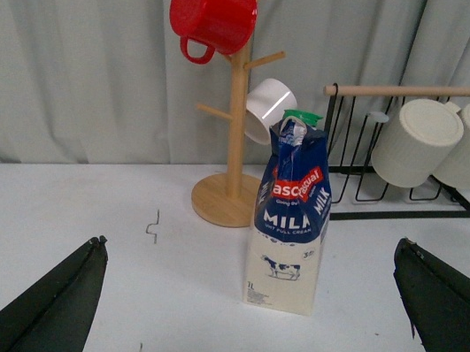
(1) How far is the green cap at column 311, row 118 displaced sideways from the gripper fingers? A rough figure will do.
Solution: 8 centimeters right or so.
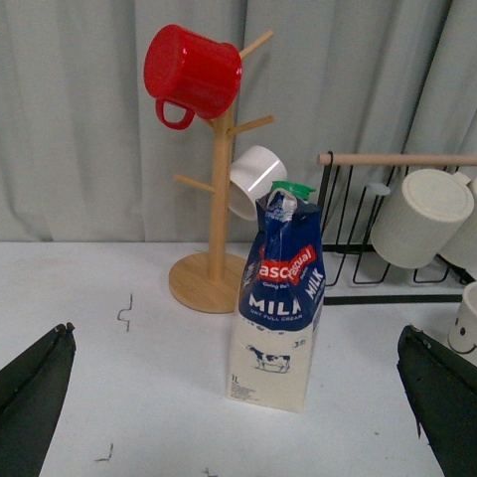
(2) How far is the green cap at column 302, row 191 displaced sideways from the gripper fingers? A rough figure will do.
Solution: 8 centimeters right or so.
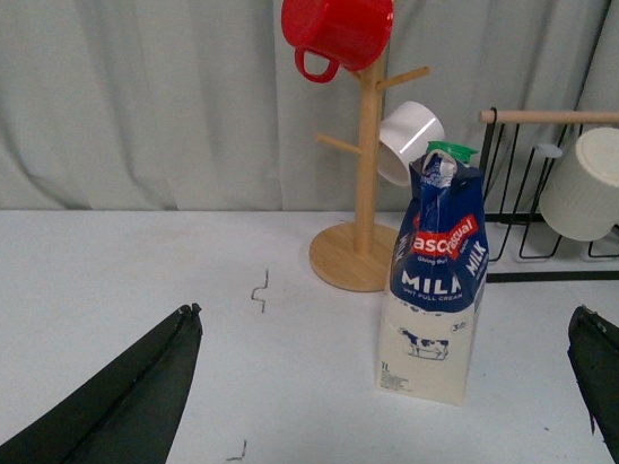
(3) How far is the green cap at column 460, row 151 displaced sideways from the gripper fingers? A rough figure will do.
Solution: 7 centimeters right or so.
